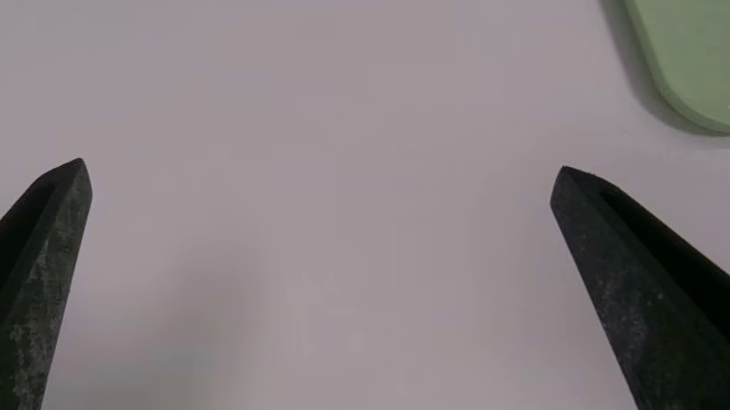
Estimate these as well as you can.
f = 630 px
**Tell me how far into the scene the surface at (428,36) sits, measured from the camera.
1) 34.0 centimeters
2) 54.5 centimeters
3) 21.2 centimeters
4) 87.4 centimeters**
1

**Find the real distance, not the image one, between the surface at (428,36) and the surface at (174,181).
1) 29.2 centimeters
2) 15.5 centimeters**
2

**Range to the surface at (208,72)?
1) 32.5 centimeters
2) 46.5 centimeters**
1

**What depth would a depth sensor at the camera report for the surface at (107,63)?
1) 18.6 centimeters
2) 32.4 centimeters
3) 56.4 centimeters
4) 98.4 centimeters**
2

